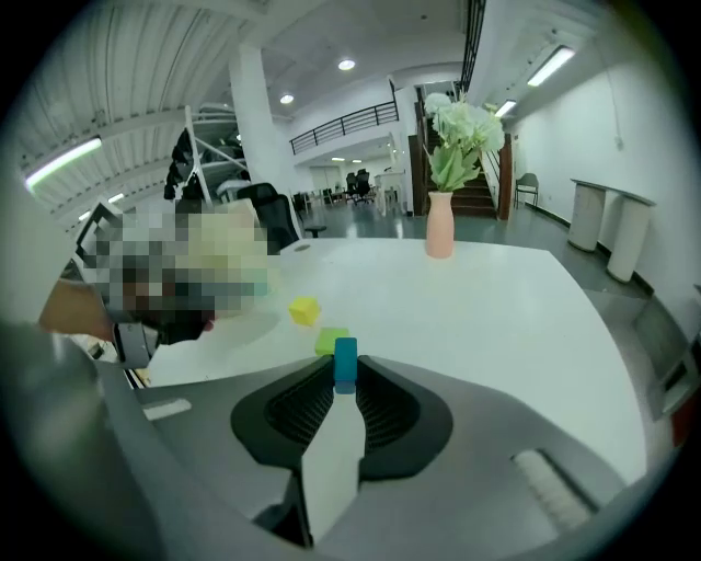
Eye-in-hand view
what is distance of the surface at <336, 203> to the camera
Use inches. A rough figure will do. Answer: 212 in
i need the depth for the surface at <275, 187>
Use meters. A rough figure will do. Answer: 1.33 m
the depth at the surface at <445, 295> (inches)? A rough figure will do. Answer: 9 in
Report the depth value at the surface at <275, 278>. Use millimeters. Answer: 336 mm
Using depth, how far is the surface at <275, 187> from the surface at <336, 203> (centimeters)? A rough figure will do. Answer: 439 cm
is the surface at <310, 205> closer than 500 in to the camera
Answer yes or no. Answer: yes
